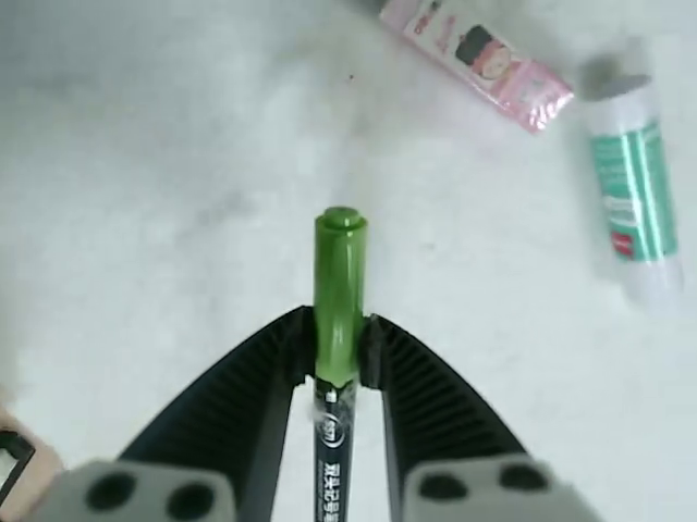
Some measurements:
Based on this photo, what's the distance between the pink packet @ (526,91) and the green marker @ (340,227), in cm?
8.9 centimetres
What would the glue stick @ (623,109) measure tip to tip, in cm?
8.6 centimetres
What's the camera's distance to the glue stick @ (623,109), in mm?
157 millimetres
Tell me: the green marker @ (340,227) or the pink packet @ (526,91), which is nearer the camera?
The green marker
